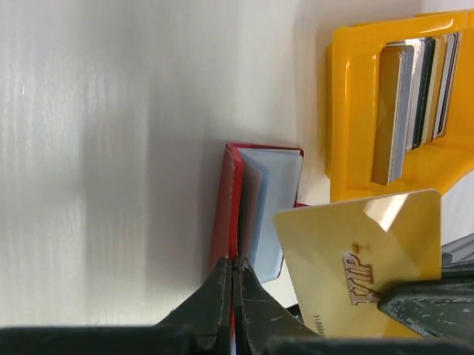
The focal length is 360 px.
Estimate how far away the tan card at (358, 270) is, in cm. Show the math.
Physical span ≈ 5.8 cm
Opposite edges: (292, 280), (439, 260)
Span in pixels = √((439 - 292)² + (280 - 260)²) = 148 px
Distance from the camera = focal length × physical span / span in pixels = 360 × 5.8 / 148 = 14.1 cm
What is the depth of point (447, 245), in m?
0.571
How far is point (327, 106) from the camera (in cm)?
26.6
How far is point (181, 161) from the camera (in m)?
0.198
